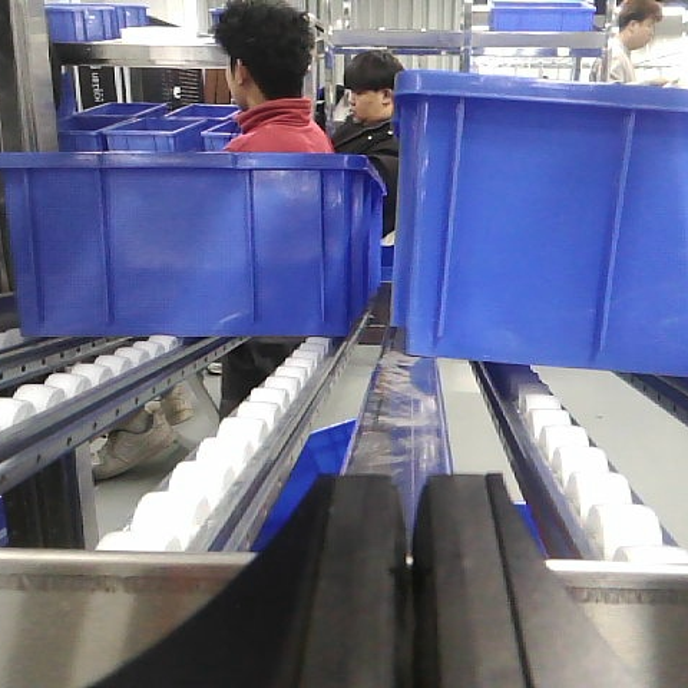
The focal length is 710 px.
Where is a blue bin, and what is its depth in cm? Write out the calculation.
Position in the image: (187, 244)
Edges: (184, 333), (185, 153)
Size in the image = √((185 − 184)² + (333 − 153)²) = 180 px
Real size ≈ 17.1 cm
Distance = focal length × real size ÷ size in the image = 710 × 17.1 ÷ 180 = 67.5 cm
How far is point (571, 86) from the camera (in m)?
0.40
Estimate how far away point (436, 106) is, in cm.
40.3
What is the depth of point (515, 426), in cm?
41.2
